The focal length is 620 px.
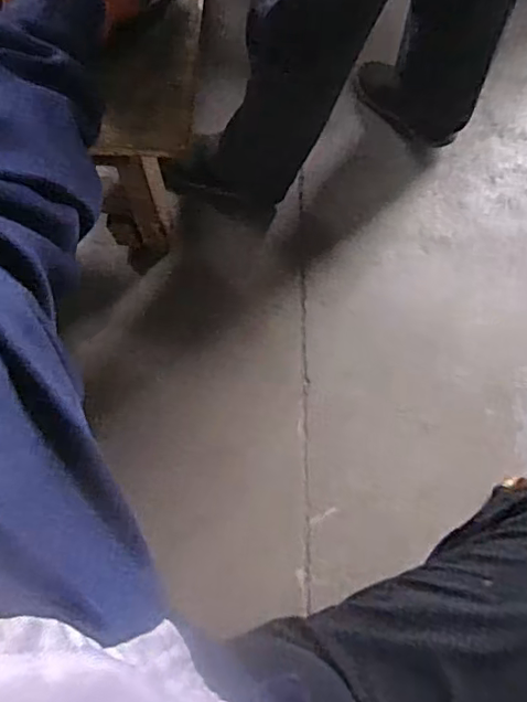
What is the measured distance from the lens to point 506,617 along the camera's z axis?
1.471ft

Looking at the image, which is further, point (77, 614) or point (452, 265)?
point (452, 265)

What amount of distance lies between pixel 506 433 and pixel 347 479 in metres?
0.23

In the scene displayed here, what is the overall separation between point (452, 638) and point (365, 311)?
60.2 cm

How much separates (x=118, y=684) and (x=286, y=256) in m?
0.90

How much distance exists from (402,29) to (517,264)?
432 millimetres

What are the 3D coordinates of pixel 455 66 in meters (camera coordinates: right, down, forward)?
(0.323, -0.488, 1.048)

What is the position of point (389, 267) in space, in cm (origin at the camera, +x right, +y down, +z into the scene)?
(19.2, -14.0, 100.9)

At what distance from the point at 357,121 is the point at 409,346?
1.278 feet

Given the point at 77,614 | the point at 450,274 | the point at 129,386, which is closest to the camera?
the point at 77,614

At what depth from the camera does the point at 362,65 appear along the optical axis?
1036 mm

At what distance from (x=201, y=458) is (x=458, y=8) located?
2.721 ft

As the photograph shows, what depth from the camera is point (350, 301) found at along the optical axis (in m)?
1.01

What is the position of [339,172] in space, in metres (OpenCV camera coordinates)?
(0.127, -0.316, 1.071)

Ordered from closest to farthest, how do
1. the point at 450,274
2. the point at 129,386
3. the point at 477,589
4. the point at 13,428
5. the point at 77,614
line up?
1. the point at 77,614
2. the point at 13,428
3. the point at 477,589
4. the point at 129,386
5. the point at 450,274

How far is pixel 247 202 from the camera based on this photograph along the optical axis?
3.258 ft

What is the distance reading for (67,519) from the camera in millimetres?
204

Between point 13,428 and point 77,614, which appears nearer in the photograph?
point 77,614

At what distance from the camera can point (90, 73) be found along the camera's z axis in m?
0.45

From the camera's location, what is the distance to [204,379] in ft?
3.18

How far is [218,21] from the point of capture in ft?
2.85

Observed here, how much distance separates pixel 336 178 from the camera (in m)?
1.07

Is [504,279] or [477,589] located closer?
[477,589]
